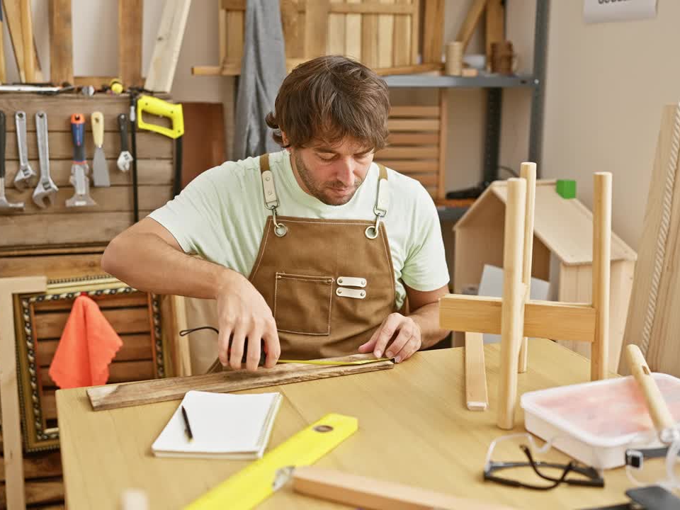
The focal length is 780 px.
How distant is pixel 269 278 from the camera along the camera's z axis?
1827 mm

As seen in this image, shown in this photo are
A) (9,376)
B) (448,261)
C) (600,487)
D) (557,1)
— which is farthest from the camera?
(448,261)

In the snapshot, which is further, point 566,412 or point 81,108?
point 81,108

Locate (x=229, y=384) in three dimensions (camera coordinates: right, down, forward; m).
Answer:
(-0.18, 0.22, 1.30)

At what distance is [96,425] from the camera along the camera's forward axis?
1156 mm

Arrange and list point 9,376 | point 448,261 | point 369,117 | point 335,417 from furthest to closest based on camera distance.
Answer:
point 448,261 > point 9,376 > point 369,117 > point 335,417

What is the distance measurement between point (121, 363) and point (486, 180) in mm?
1874

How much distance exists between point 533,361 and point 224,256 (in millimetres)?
776

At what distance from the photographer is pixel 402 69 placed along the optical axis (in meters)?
3.31

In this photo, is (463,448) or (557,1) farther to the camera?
(557,1)

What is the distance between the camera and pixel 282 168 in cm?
187

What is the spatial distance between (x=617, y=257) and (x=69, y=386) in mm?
1826

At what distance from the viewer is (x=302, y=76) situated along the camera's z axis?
1.67m

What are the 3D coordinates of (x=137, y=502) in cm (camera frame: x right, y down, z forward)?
(-14, 17, 52)

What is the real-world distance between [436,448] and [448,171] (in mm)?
2692

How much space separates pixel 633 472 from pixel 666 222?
92 cm

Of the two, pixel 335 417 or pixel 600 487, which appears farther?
pixel 335 417

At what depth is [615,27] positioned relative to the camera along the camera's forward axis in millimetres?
2805

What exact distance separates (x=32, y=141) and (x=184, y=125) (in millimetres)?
833

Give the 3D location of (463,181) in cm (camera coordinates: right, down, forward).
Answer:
(59, -35, 370)

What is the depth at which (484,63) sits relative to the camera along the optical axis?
3422 millimetres

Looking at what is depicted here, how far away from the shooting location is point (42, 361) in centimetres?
265

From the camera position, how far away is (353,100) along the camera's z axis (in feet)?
5.25
